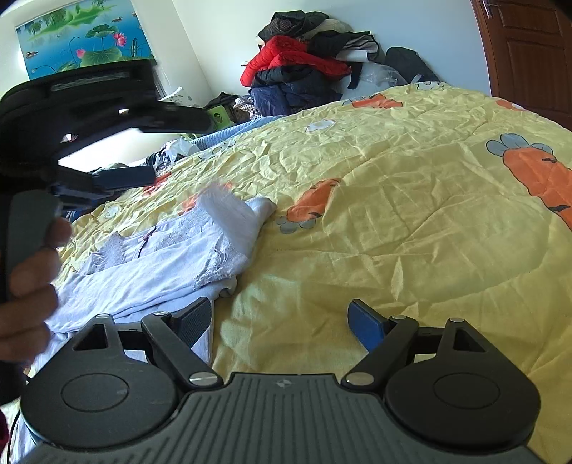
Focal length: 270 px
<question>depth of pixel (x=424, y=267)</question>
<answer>It's roughly 0.157 meters from the lens.</answer>
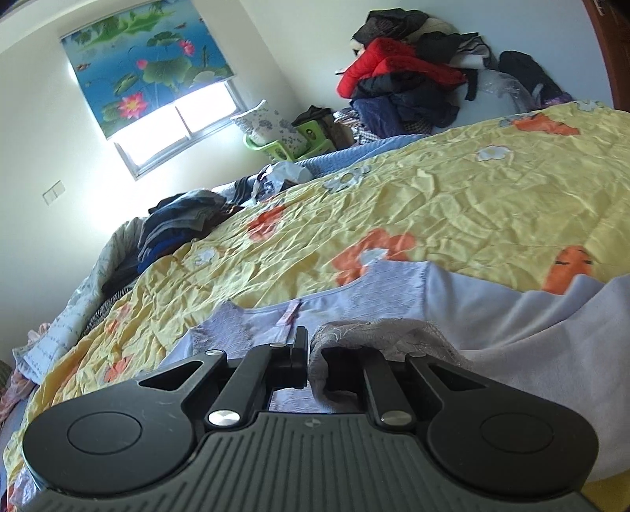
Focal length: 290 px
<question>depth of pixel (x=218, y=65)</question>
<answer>It's roughly 2.009 meters from the lens.</answer>
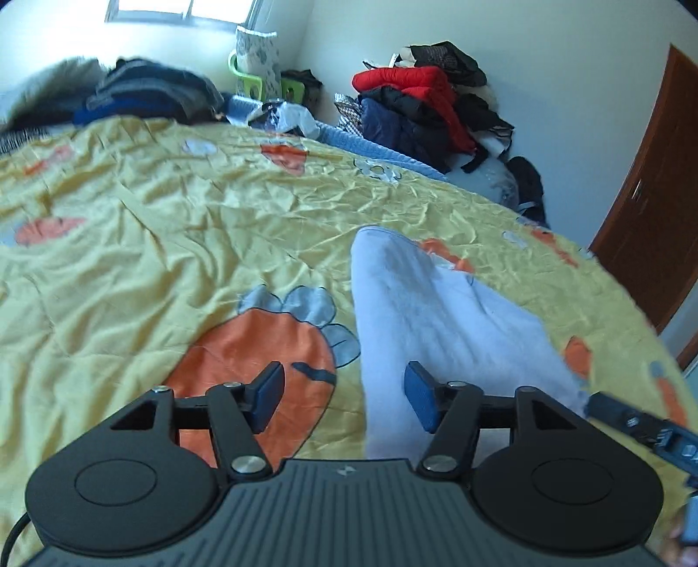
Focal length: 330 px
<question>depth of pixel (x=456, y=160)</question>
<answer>It's roughly 1.512 meters from the lens.</answer>
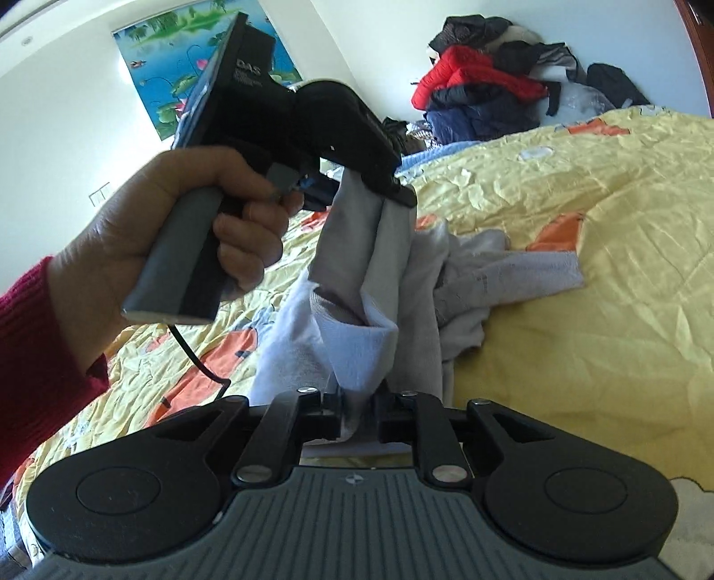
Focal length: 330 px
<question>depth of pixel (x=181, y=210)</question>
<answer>It's roughly 0.143 meters from the lens.</answer>
